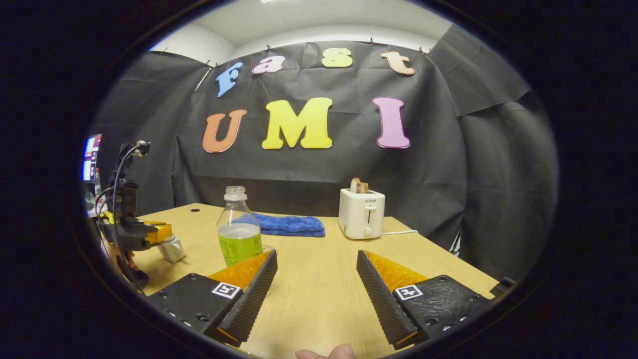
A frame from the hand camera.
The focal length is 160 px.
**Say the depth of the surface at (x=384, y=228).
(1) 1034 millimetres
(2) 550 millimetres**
2

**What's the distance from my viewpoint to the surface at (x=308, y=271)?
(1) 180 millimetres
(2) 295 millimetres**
2

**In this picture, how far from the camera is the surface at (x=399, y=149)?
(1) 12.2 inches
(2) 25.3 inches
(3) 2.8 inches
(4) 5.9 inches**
2

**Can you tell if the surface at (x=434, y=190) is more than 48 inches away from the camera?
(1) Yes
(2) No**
2

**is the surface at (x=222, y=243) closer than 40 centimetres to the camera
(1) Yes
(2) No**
1

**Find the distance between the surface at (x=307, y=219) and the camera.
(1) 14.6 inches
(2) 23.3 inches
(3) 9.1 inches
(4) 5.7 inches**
2

